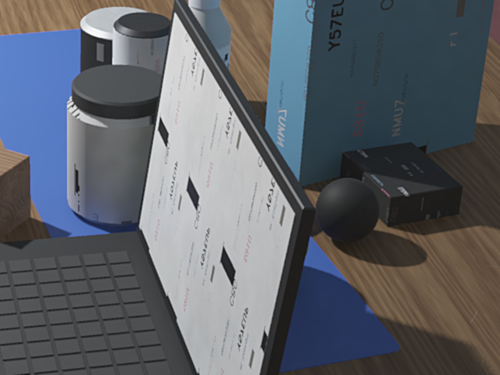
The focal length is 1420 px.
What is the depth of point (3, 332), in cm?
100.9
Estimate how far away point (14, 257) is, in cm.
110.1
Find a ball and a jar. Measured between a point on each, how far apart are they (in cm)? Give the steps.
Ball: pixel (347, 210), depth ≈ 114.5 cm
Jar: pixel (110, 141), depth ≈ 113.4 cm
Difference across the image ≈ 19.8 cm
Depth difference = 114.5 - 113.4 = 1.1 cm
Total distance = sqrt(difference across the image^2 + depth difference^2) = sqrt(19.8^2 + 1.1^2) = 19.8 cm
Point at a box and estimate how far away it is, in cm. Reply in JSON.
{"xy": [404, 183], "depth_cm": 121.6}
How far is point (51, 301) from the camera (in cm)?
104.7
